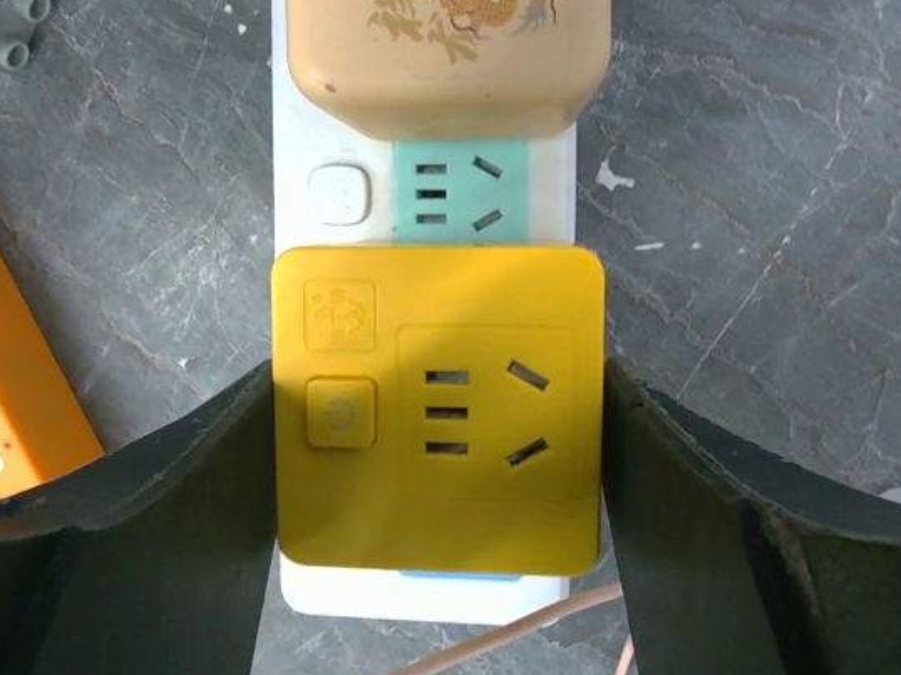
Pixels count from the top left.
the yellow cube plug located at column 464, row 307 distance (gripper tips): 2.8 centimeters.
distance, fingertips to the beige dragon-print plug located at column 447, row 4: 7.1 centimeters.
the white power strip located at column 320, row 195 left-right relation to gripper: Left.
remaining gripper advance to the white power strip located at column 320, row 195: 5.4 centimeters.
